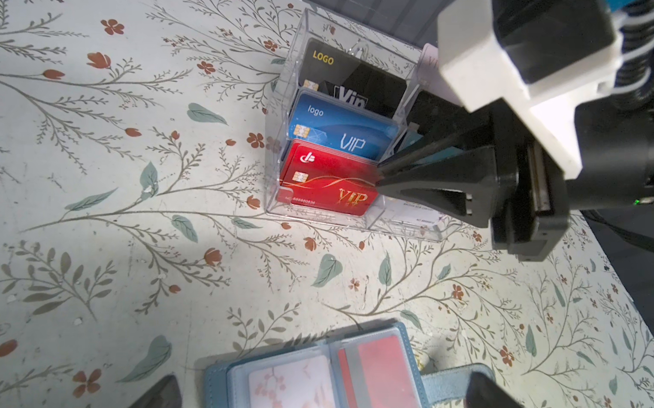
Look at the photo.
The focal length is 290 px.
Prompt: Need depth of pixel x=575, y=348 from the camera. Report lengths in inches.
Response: 13.6

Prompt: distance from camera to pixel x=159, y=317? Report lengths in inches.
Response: 6.6

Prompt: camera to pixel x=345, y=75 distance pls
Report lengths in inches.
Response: 8.6

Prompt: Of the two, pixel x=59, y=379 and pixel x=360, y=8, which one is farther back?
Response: pixel x=360, y=8

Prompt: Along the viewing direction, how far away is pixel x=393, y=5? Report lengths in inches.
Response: 19.8

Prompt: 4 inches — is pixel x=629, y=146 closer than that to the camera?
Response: no

